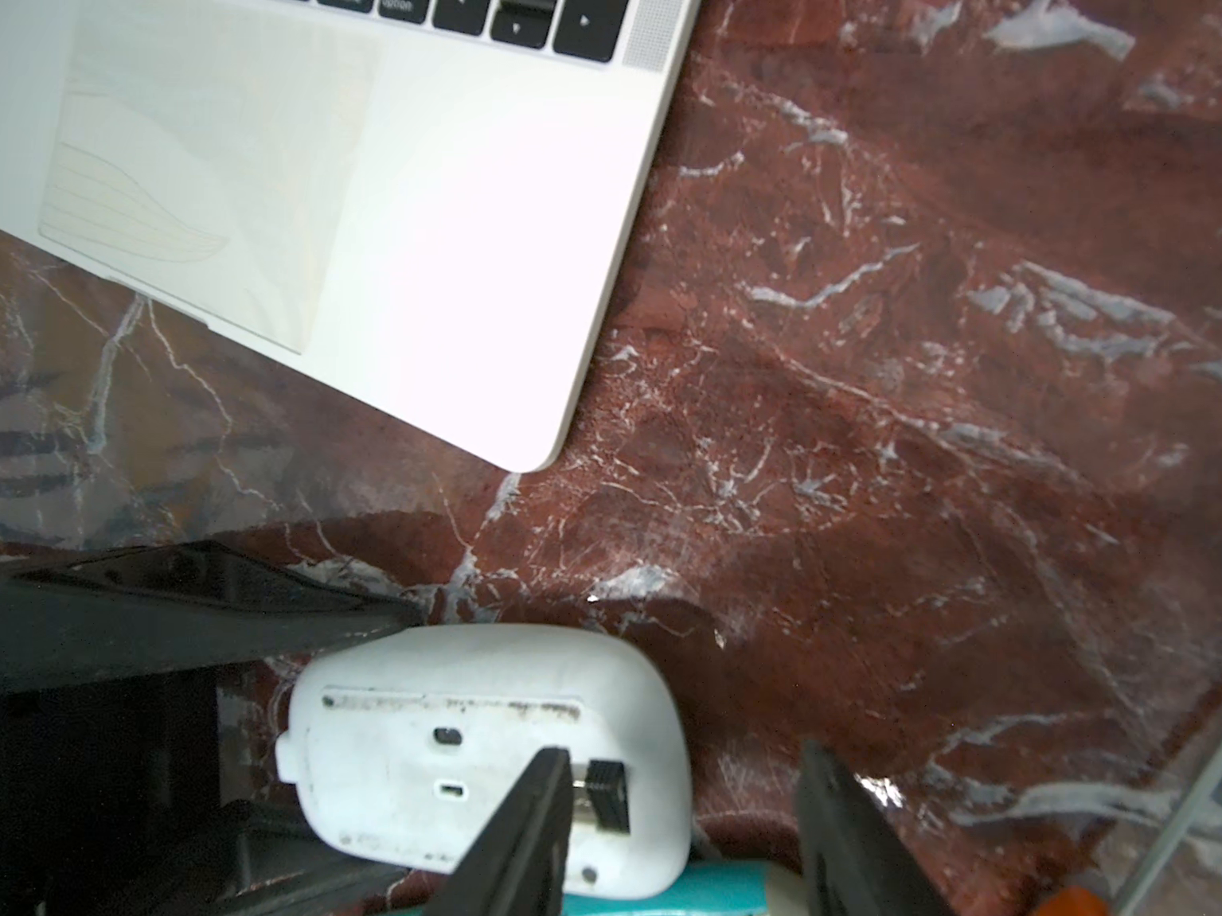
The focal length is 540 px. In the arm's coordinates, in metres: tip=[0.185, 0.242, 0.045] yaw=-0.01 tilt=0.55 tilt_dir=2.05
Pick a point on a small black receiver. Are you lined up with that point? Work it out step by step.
Small black receiver: at (611, 794)
Going straight down, the gripper lands at: (729, 695)
Error right in the picture ~ -0.018 m
Error up in the picture ~ -0.011 m
Picture right, in the arm's axes = (cos(yaw), sin(yaw)) = (cos(-0.01), sin(-0.01)) = (1.000, -0.010)
Picture up, in the arm's axes = (-sin(yaw), cos(yaw)) = (0.010, 1.000)
Move = error right * picture right + error up * picture up = -0.018 * (1.000, -0.010) + (-0.011) * (0.010, 1.000) = (-0.018, -0.011) m
New position = tip + move = (0.185, 0.242) + (-0.018, -0.011) = (0.167, 0.231) m
Length of the move = sqrt((-0.018)**2 + (-0.011)**2) = 0.021 m
Lined up (within 0.02 m)? 0.021 >= 0.02, so no
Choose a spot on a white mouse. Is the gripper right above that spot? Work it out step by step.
White mouse: at (427, 744)
Going straight down, the gripper lands at: (729, 695)
Error right in the picture ~ -0.065 m
Error up in the picture ~ -0.009 m
Picture right, in the arm's axes = (cos(yaw), sin(yaw)) = (cos(-0.01), sin(-0.01)) = (1.000, -0.010)
Picture up, in the arm's axes = (-sin(yaw), cos(yaw)) = (0.010, 1.000)
Move = error right * picture right + error up * picture up = -0.065 * (1.000, -0.010) + (-0.009) * (0.010, 1.000) = (-0.065, -0.008) m
New position = tip + move = (0.185, 0.242) + (-0.065, -0.008) = (0.120, 0.234) m
Length of the move = sqrt((-0.065)**2 + (-0.008)**2) = 0.065 m
Lined up (within 0.02 m)? 0.065 >= 0.02, so no
